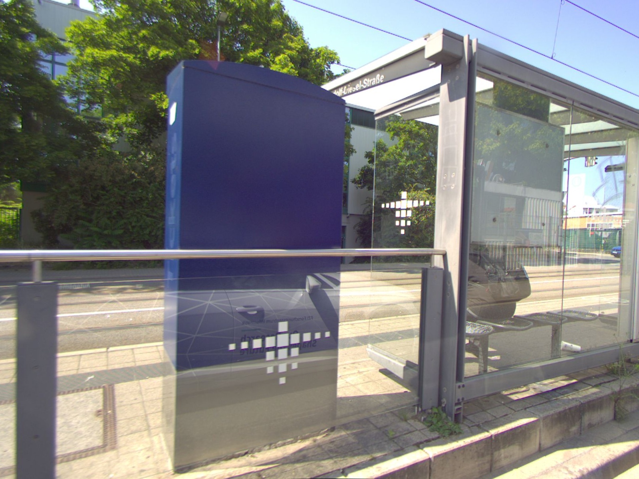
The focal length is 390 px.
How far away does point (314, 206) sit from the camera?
2226mm

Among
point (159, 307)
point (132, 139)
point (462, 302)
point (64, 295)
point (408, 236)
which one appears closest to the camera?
point (462, 302)

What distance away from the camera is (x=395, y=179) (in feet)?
72.8

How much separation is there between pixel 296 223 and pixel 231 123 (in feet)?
1.94

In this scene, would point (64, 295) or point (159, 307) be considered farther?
point (64, 295)

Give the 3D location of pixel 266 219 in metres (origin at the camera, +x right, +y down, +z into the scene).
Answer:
(-0.28, -0.10, 2.08)

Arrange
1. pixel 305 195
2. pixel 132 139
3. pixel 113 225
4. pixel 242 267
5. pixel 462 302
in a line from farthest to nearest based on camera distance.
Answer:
pixel 132 139 → pixel 113 225 → pixel 462 302 → pixel 305 195 → pixel 242 267

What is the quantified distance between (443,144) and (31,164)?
14.2 m

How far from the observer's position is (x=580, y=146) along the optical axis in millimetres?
5345

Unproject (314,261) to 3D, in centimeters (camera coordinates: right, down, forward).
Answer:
(-2, 12, 222)

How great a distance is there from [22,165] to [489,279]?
14.6 meters

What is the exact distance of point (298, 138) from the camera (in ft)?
7.10

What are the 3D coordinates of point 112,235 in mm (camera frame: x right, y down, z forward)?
(-7260, -121, 14216)

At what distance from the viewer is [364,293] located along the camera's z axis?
804cm

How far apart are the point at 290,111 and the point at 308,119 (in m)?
0.10

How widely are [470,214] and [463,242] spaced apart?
0.60 feet

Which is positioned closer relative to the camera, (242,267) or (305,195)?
(242,267)

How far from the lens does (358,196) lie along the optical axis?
26.5 metres

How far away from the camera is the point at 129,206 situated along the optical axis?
14.4 metres

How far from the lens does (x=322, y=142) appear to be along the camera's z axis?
221 centimetres

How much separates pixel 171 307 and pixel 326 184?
16.5ft

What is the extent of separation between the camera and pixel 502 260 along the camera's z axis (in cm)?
310

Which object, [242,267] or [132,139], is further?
[132,139]
